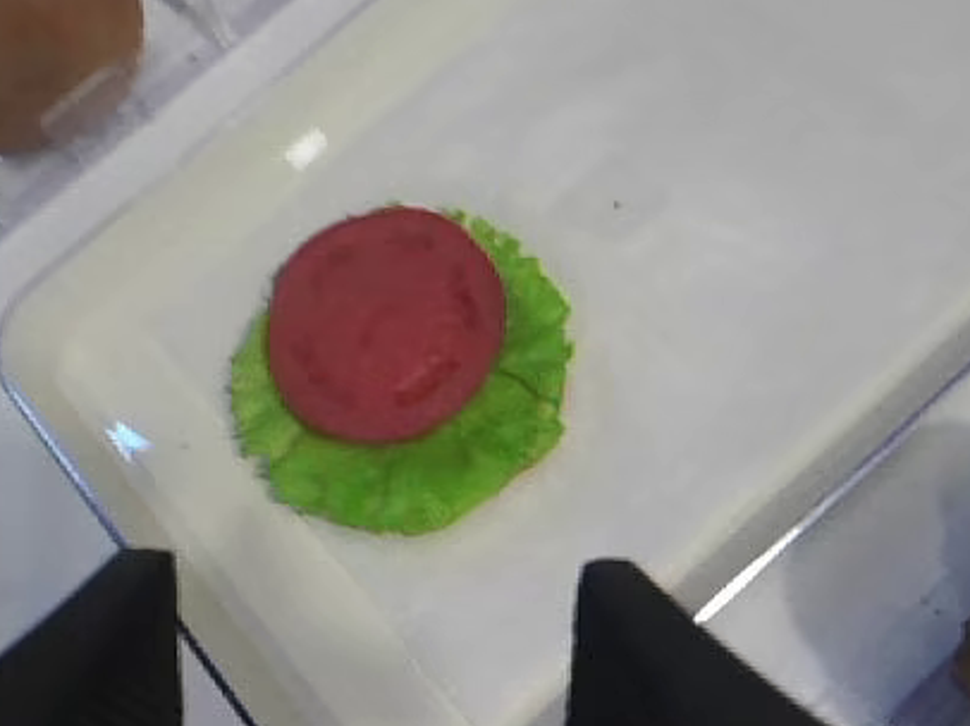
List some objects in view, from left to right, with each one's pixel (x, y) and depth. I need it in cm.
1. red tomato slice: [385, 323]; 38.4 cm
2. green lettuce leaf: [426, 483]; 36.6 cm

